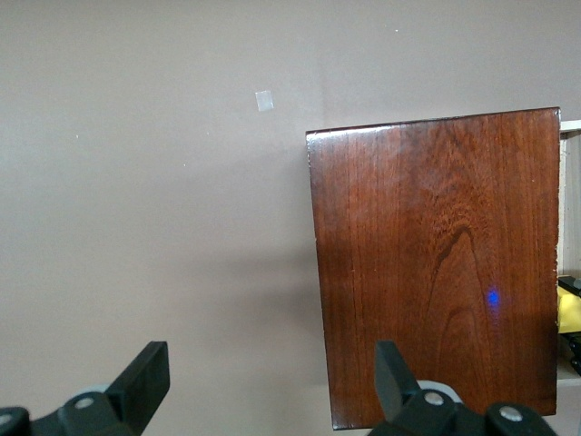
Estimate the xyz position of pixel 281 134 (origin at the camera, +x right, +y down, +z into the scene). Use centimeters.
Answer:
(-1.8, -13.9, 56.4)

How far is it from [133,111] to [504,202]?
0.542m

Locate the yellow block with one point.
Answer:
(569,313)

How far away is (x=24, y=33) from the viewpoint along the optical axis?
0.552m

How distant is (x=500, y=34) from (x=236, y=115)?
0.424 m

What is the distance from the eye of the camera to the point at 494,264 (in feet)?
1.226

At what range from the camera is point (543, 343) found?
1.264 feet

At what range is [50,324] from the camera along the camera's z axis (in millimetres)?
626

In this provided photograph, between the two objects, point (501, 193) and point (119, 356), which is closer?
point (501, 193)

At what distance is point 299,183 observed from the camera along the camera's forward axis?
0.575 m

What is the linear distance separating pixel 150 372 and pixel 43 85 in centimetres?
61.9

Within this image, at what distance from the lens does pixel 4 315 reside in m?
0.626

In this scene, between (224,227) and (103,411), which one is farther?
(224,227)

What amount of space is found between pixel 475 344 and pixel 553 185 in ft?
0.617

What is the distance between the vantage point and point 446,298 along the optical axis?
0.380 m

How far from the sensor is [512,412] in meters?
0.096

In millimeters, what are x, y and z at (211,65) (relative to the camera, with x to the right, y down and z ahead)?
(-128, -245, 551)
